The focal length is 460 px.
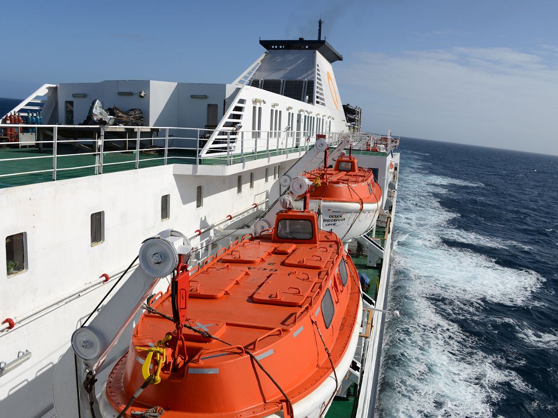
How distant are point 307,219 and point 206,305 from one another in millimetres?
4369

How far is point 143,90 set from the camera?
1585 cm

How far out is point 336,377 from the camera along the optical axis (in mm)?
6691

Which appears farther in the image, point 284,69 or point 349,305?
point 284,69

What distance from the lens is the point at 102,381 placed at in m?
8.53

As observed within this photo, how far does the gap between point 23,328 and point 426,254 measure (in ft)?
77.5

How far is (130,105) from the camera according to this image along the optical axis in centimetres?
1605

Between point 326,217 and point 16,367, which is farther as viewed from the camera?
point 326,217

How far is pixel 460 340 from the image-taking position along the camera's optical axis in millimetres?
17178

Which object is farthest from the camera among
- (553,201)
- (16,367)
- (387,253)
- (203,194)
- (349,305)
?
(553,201)

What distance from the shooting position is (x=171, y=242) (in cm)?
487

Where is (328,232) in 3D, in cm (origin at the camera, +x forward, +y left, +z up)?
(1162, -127, -61)

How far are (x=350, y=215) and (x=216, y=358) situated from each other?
12186 mm

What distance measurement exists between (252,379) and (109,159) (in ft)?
29.0

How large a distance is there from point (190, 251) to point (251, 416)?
2.02 metres

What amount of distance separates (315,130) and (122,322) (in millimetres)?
23814

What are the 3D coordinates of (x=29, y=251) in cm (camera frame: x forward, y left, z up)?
(755, 416, -71)

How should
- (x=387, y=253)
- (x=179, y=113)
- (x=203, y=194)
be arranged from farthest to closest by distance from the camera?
(x=387, y=253)
(x=179, y=113)
(x=203, y=194)

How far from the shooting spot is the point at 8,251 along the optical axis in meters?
7.28

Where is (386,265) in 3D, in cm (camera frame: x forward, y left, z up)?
(1824, -428, -227)

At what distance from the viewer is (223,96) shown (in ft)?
52.7

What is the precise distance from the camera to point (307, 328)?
656 centimetres

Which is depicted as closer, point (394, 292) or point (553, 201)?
point (394, 292)
